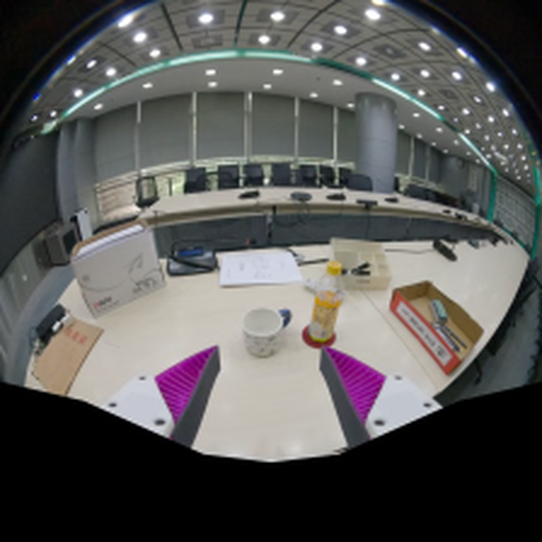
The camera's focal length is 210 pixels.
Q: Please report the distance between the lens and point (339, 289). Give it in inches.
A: approximately 16.8 in
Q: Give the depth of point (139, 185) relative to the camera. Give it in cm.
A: approximately 386.4 cm
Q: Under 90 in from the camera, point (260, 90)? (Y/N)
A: N
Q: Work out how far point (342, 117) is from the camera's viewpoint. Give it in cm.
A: approximately 490.4 cm
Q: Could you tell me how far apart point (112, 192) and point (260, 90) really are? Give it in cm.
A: approximately 438.7 cm
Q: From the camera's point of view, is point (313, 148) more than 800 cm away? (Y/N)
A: N
